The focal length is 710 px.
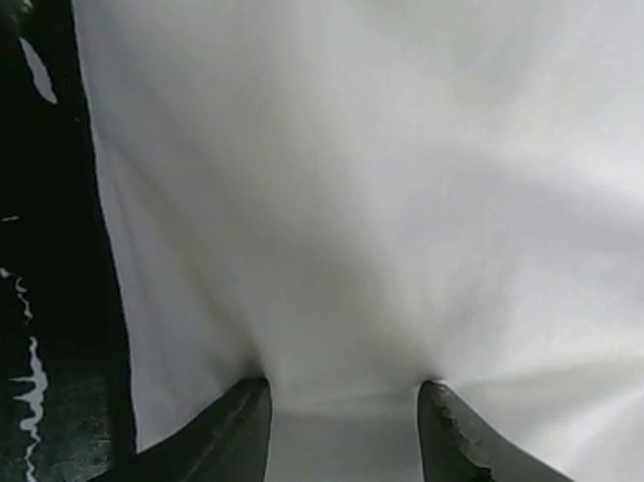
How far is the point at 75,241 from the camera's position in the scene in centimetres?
12.5

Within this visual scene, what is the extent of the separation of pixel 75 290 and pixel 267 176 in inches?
1.59

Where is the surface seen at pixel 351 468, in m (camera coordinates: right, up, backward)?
(0.007, -0.054, -0.164)

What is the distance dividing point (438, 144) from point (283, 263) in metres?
0.04

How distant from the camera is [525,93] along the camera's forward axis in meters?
0.15

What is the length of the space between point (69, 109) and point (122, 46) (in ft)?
0.04

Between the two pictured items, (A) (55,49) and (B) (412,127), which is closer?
(A) (55,49)

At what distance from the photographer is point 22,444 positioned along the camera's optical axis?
0.13 meters

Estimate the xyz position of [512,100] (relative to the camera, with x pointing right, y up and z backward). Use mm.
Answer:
(40, 29, -150)

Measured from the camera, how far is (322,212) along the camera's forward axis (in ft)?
0.45

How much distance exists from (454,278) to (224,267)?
0.05 meters

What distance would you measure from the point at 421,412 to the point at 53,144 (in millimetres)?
85

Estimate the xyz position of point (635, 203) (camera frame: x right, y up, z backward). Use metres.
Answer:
(0.077, 0.009, -0.171)

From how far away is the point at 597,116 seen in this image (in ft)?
0.53

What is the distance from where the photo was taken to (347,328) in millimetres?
149

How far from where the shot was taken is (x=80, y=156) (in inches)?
4.75

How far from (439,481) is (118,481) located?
0.186ft

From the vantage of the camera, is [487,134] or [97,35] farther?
[487,134]

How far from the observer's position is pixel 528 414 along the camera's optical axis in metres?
0.18

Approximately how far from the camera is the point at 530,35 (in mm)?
147

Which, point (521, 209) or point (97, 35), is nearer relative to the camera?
point (97, 35)
